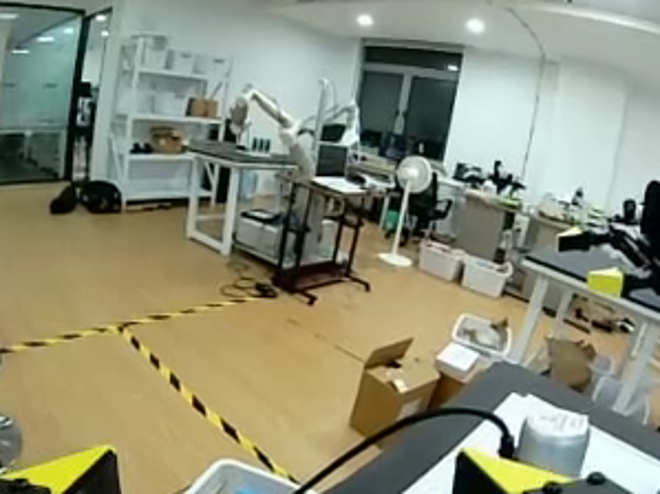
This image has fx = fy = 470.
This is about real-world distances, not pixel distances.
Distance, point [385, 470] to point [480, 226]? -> approximately 394 cm
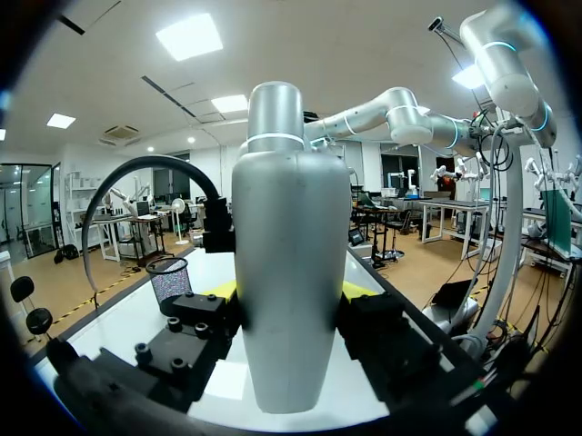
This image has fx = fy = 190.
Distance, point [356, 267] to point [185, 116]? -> approximately 401 cm
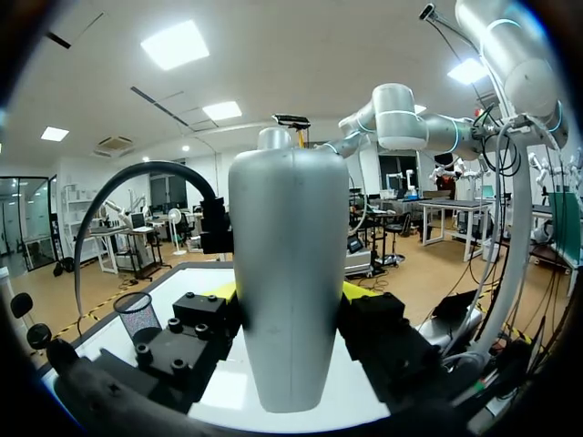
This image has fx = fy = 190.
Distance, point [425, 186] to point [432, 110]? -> approximately 234 cm
